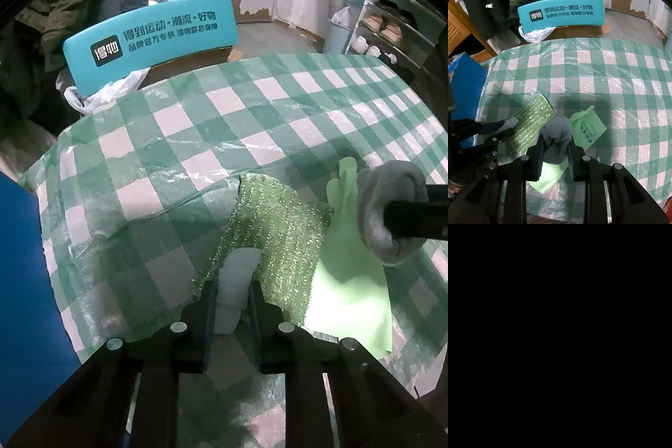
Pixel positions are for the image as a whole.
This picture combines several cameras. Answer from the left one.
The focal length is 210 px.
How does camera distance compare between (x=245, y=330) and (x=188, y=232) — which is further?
(x=188, y=232)

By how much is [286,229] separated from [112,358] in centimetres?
12.9

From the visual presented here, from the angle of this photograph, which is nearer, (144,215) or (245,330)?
(245,330)

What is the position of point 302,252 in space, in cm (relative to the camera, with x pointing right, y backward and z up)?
(5.5, -13.9, -2.0)

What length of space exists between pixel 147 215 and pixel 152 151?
5.9cm

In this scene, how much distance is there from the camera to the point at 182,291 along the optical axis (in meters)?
0.131

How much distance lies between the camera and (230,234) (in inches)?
5.68

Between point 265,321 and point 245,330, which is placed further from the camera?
point 245,330

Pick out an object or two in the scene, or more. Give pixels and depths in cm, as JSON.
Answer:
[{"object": "sparkly green cloth", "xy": [279, 235], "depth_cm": 14.2}, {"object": "table", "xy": [265, 114], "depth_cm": 19.2}]

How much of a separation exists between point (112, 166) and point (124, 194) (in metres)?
0.033

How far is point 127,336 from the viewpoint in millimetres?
111

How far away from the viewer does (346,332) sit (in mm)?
123

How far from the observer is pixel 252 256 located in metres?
0.128

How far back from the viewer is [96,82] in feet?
0.859

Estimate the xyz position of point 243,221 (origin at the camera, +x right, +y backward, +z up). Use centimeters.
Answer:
(1.4, -14.6, 0.2)

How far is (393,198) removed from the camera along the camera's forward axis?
8.3 cm

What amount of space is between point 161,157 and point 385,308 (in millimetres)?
226

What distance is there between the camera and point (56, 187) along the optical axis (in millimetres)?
148
